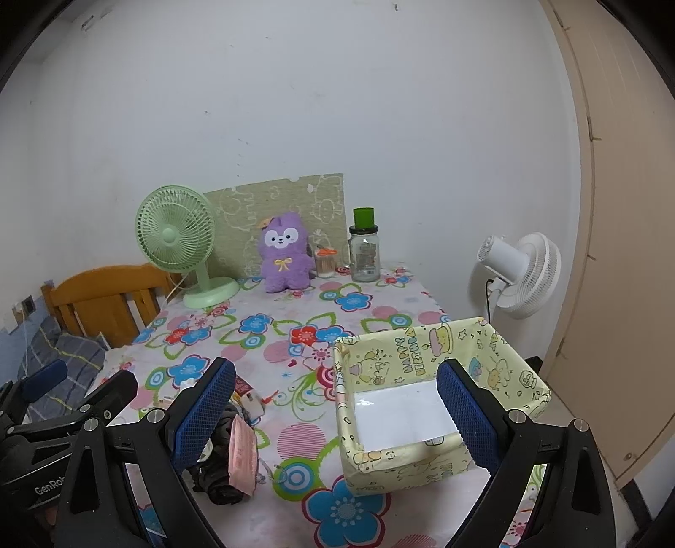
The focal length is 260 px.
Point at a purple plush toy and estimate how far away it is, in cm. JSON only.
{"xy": [282, 246], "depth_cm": 64.9}
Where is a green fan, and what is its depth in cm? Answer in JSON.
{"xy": [174, 219], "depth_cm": 48.2}
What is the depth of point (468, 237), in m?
0.782
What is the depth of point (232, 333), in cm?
49.6
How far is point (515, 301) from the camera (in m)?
0.633
